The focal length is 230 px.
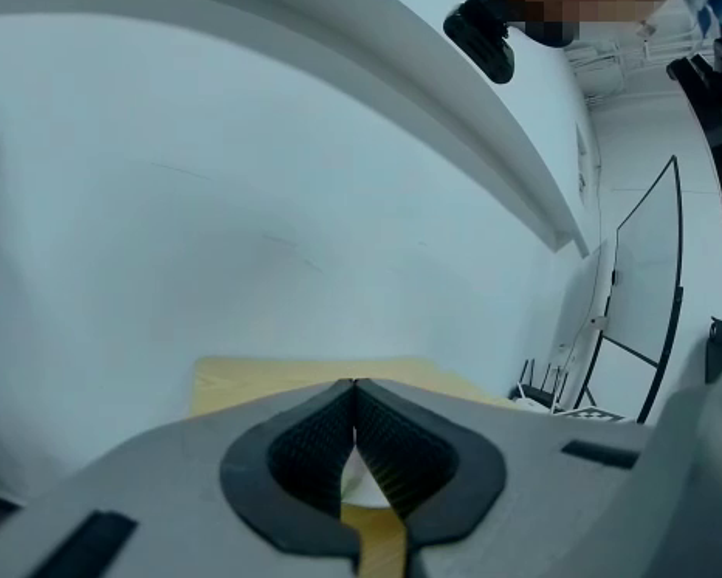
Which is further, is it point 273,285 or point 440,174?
point 440,174

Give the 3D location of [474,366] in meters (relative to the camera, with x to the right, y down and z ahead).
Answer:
(0.476, 0.329, 0.921)

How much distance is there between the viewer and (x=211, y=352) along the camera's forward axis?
38.4 centimetres

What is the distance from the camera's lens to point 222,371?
1.177 ft

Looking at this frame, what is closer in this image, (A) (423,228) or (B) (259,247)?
(B) (259,247)

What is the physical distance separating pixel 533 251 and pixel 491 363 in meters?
0.626

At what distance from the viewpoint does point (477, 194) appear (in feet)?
2.389

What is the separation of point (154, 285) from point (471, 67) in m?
0.800

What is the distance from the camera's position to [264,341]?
1.435ft

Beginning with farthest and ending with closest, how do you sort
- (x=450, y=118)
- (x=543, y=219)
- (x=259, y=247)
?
(x=543, y=219) > (x=450, y=118) > (x=259, y=247)

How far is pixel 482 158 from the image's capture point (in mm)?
718

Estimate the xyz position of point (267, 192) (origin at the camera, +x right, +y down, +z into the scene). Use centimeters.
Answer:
(-17.1, -17.5, 38.5)

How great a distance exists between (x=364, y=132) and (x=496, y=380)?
49.84 inches

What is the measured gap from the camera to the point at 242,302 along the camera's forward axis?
402mm

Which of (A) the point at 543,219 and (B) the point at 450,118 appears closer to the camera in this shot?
(B) the point at 450,118

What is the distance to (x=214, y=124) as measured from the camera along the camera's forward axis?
0.996ft

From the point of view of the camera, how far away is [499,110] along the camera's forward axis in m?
0.502

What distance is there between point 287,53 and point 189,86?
8.22 inches

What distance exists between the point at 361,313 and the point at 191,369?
376 mm

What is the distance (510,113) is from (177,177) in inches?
32.36

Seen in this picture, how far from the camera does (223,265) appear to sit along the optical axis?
37.2 cm

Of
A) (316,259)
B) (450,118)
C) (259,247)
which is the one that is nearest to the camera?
(259,247)

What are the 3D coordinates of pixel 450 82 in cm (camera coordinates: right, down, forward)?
(24.0, -52.4, 45.5)
